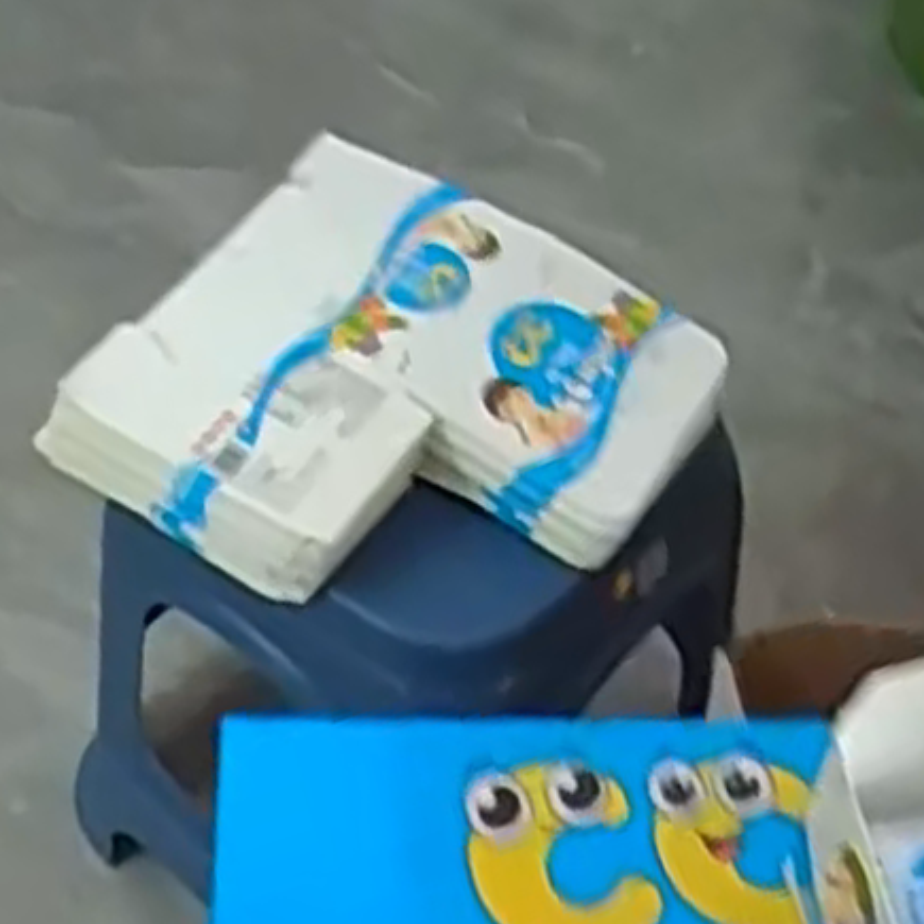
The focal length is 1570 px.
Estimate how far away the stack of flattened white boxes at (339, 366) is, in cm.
80.7
